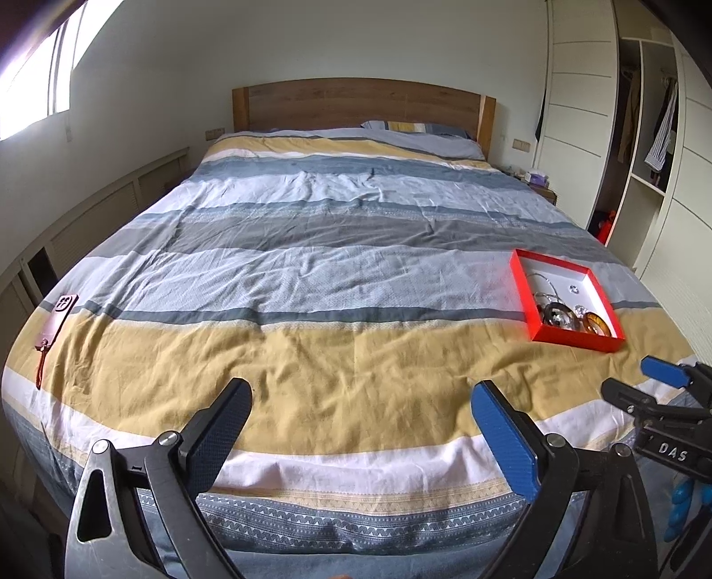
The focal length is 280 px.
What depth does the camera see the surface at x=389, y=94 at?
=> 1.504 meters.
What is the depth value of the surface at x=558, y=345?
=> 0.329 meters.
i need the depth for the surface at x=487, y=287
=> 0.439 meters.
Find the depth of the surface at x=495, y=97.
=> 1.474 meters.
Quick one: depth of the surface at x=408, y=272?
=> 0.463 meters.
